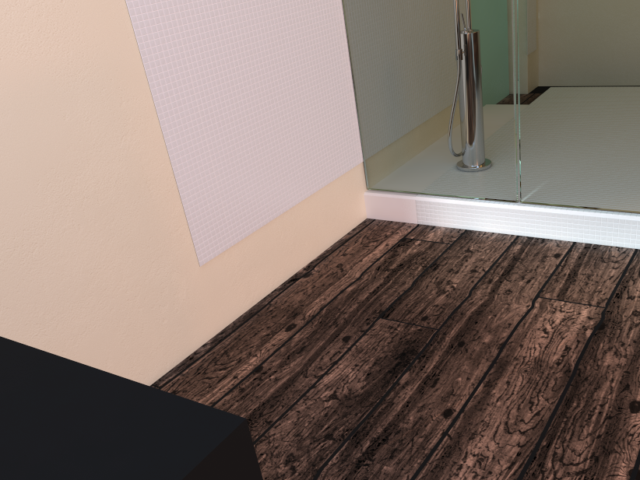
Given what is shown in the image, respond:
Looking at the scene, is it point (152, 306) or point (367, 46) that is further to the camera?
point (367, 46)

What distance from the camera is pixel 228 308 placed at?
2.36 m

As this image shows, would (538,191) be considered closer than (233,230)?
No

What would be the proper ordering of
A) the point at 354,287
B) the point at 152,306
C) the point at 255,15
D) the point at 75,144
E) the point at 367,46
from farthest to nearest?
1. the point at 367,46
2. the point at 354,287
3. the point at 255,15
4. the point at 152,306
5. the point at 75,144

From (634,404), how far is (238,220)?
1307 millimetres

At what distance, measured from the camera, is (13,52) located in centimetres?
158

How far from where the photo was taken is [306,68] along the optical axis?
8.35ft

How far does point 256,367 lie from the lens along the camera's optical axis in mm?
2117

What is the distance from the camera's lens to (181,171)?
6.79ft

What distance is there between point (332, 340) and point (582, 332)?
2.48 feet

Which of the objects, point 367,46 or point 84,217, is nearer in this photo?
point 84,217

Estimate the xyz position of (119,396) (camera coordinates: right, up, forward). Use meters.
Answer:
(-0.20, -0.16, 0.70)

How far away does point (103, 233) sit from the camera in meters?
1.86

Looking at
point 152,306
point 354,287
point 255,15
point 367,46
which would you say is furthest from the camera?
point 367,46

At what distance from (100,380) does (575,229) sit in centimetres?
220

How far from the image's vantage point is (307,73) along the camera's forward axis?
256cm

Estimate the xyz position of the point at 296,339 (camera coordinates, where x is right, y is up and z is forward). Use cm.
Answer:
(-8, -32, 223)

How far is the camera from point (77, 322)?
1.83m

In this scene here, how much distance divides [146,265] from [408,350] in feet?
2.70

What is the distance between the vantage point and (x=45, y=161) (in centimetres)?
168

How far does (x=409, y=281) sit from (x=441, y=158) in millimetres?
571

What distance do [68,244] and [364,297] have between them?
1.05m

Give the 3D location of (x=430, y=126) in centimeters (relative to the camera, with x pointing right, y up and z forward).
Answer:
(43, 45, 273)
